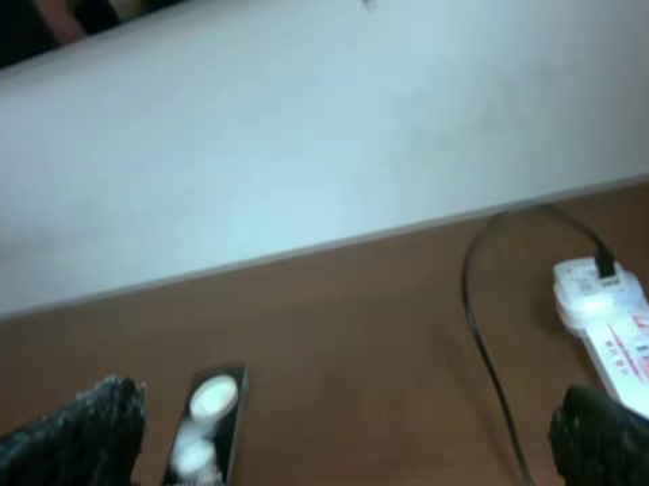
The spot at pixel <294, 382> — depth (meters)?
0.493 meters
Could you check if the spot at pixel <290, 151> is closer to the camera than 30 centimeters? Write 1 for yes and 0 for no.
0
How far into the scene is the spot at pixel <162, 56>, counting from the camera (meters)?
0.618 meters
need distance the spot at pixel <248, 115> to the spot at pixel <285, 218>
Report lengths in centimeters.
17.2 centimeters
